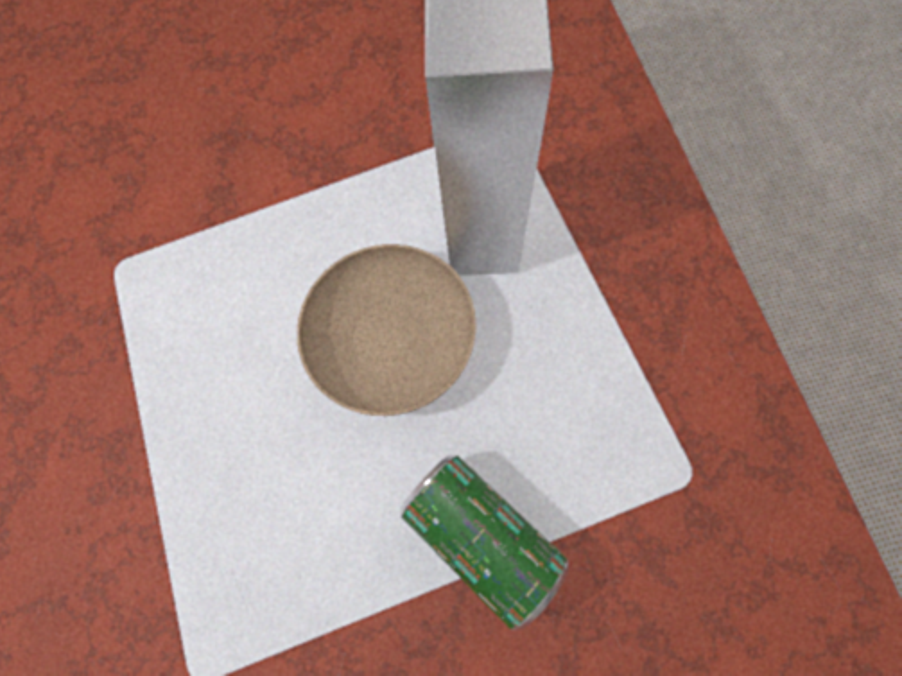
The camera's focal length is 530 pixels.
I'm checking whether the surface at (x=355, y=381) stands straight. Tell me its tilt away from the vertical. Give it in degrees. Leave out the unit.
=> 61
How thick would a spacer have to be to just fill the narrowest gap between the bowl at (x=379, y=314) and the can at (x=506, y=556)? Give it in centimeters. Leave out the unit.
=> 4.4
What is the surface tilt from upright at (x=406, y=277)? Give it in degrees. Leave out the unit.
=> 56
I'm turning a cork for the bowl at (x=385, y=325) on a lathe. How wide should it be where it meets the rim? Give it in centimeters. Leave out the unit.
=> 15.2
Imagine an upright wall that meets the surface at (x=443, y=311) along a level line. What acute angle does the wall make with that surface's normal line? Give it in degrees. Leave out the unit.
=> 30
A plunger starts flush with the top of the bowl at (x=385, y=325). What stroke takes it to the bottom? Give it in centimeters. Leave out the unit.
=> 3.9
